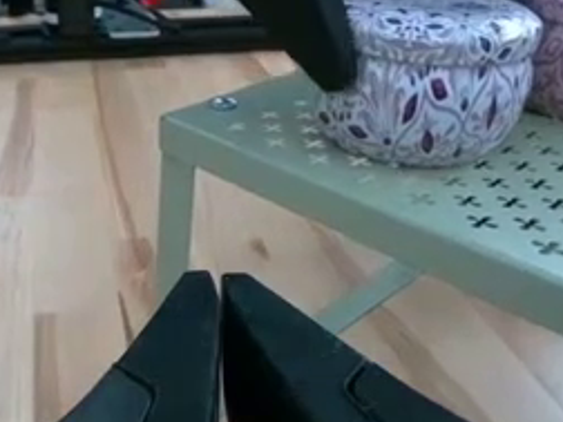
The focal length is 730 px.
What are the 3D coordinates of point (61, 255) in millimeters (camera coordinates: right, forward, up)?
(-124, 396, -25)

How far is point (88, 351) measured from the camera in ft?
1.08

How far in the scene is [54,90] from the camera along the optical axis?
625 millimetres

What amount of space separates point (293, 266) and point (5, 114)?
0.993 feet

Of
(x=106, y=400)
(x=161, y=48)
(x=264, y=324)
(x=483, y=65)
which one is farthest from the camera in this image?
(x=161, y=48)

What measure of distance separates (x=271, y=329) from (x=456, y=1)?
15.5 cm

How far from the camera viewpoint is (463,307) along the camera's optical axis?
391mm

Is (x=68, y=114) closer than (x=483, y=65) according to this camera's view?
No

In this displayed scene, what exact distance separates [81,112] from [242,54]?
0.719ft

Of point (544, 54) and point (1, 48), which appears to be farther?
point (1, 48)

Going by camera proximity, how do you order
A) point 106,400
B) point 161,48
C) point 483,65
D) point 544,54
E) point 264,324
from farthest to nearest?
point 161,48 > point 544,54 > point 483,65 > point 264,324 > point 106,400

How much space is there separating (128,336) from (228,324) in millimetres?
264

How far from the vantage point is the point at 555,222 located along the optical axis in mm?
187

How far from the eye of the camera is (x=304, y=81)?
0.865 ft

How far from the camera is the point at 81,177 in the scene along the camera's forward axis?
480mm

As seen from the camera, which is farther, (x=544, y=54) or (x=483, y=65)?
(x=544, y=54)

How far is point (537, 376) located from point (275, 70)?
430 mm

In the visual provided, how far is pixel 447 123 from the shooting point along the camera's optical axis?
195mm

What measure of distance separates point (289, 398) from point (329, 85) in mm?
135

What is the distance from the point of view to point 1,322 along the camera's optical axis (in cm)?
34.1

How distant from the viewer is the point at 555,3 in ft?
0.76

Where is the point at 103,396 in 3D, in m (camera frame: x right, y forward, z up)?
(-0.017, 0.067, -0.017)

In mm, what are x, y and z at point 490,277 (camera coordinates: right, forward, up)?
(46, 174, -15)
